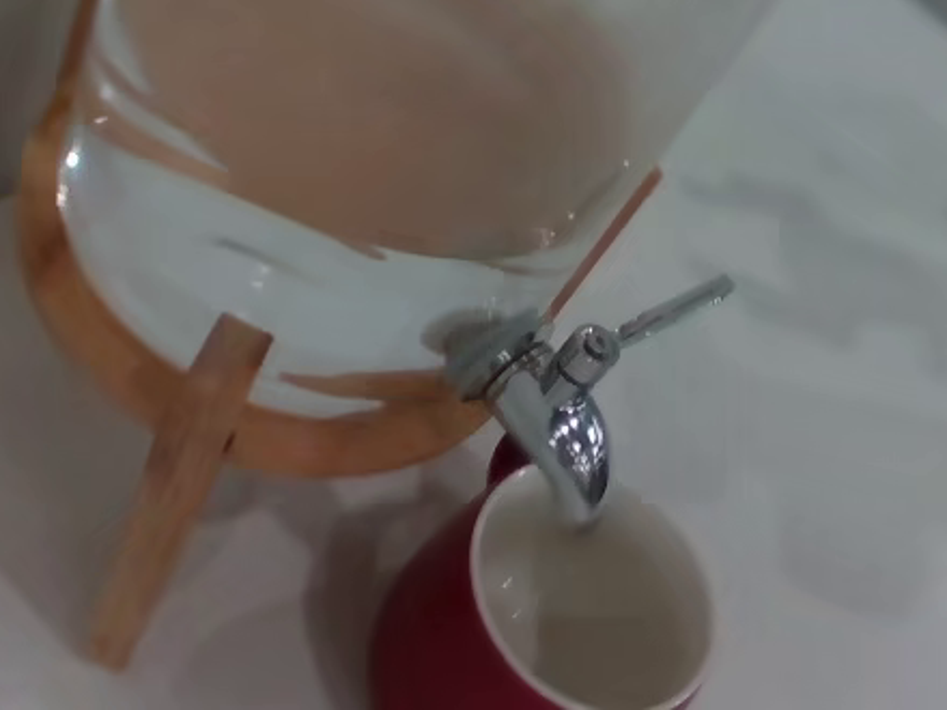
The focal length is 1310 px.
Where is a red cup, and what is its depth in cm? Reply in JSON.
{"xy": [549, 607], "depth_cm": 40.1}
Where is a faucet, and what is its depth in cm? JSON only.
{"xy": [534, 386], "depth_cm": 33.3}
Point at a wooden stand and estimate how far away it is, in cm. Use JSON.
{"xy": [414, 420], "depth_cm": 34.7}
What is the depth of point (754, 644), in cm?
44.9
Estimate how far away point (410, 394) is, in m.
0.341
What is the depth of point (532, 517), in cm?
38.3
